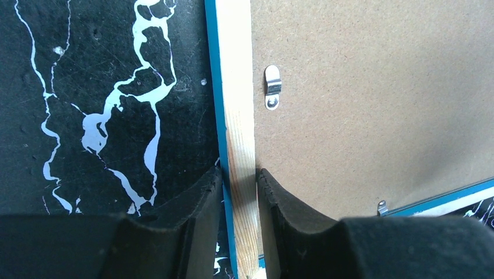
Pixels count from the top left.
the small metal clip at (273, 78) forward separation from fingertips along the approach axis: 2.2 centimeters.
the small metal clip at (273, 78) L-R distance from jaws: 1.8 centimeters to the right.
